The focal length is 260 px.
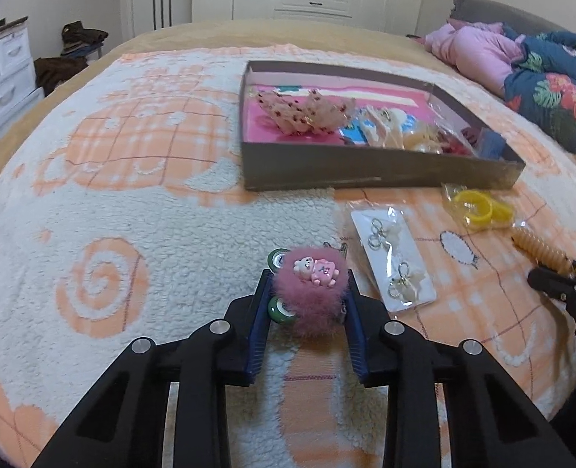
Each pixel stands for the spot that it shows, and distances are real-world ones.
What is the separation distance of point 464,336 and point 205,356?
131mm

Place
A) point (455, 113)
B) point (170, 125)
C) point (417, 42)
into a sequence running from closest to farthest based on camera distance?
point (170, 125) → point (455, 113) → point (417, 42)

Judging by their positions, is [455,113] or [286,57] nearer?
[455,113]

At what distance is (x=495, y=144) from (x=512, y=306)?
0.195 metres

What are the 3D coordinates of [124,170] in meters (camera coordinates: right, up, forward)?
(-0.141, 0.051, 0.190)

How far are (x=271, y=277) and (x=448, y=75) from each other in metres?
0.840

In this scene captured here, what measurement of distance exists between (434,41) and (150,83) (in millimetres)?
1329

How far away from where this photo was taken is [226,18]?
180.6 cm

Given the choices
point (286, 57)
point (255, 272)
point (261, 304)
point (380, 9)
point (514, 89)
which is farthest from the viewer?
point (380, 9)

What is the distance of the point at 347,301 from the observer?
96mm

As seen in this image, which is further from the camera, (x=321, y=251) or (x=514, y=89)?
(x=514, y=89)

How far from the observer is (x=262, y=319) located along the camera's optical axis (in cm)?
8.9

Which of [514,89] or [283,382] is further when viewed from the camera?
[514,89]

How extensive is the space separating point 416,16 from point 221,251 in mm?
3217

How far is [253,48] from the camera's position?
0.481 meters

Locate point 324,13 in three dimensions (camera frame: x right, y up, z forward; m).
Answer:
(0.313, 2.123, 1.876)

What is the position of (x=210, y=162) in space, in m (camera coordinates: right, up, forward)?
(-0.064, 0.058, 0.204)

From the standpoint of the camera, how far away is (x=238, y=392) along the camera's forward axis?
0.319 ft

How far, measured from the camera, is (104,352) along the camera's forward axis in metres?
0.097

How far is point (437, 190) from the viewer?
198 millimetres

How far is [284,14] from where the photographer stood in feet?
6.100

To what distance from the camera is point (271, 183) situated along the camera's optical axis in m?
0.182

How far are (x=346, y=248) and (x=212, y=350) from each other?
0.102 meters
